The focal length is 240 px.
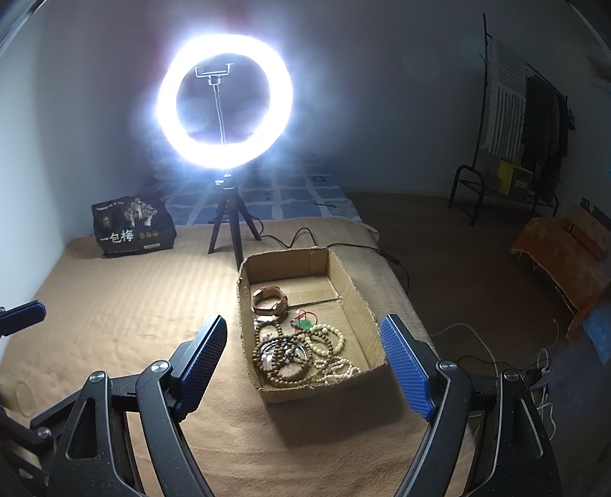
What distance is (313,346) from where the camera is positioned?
0.334 m

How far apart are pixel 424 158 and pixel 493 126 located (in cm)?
66.0

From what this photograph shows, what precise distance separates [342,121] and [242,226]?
4.168 ft

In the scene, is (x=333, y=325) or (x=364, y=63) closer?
(x=333, y=325)

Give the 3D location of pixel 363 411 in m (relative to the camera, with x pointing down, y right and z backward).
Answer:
(0.212, 0.077, -0.257)

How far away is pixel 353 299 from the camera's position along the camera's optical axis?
1.234 ft

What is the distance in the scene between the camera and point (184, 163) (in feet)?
3.559

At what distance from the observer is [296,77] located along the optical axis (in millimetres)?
1319

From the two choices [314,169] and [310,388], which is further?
[314,169]

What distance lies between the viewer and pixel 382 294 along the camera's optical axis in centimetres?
44.9

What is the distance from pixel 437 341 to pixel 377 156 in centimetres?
140.8

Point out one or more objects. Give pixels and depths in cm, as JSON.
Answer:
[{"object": "pendant", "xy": [303, 322], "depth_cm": 37.8}, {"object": "pale beads", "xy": [339, 348], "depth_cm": 32.9}, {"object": "watch", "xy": [270, 300], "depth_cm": 41.5}, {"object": "brown beads", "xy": [279, 355], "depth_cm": 31.6}, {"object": "box", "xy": [360, 302], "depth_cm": 35.6}]

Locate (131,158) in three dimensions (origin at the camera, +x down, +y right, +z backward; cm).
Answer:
(-45.7, -87.5, -92.4)

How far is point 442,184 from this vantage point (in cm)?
180.1

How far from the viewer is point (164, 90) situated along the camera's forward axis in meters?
0.326

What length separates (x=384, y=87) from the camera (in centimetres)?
137.2

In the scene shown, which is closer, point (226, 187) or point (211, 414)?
point (211, 414)

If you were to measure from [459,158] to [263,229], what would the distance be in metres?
1.897
